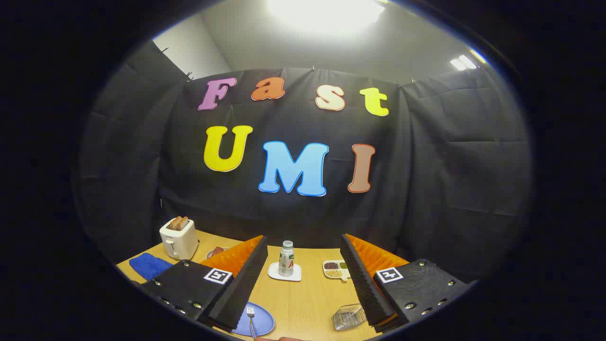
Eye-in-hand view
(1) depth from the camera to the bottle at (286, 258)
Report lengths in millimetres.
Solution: 496
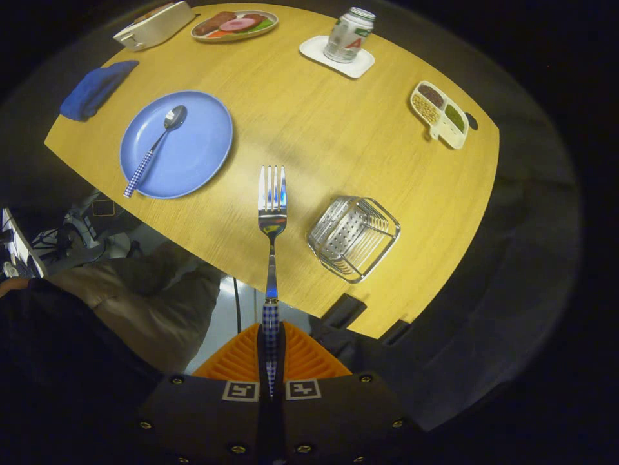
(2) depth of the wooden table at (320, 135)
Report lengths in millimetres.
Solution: 306
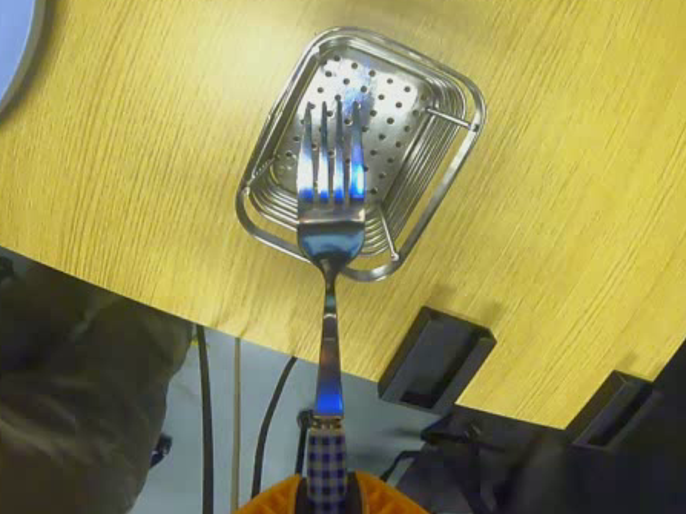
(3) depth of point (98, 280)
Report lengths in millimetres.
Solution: 304
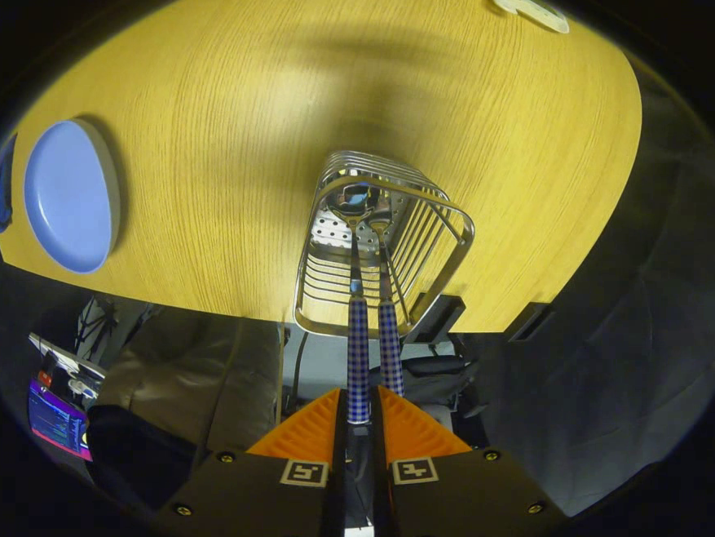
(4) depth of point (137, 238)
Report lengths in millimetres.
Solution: 205
